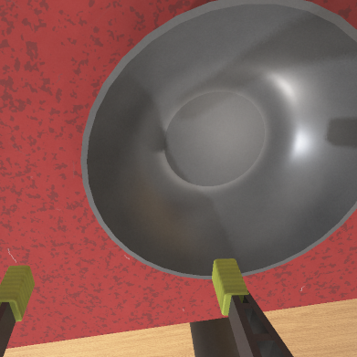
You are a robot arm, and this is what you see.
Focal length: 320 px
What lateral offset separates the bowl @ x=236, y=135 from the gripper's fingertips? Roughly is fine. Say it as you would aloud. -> Seven centimetres to the right
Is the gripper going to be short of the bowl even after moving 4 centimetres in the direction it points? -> Yes
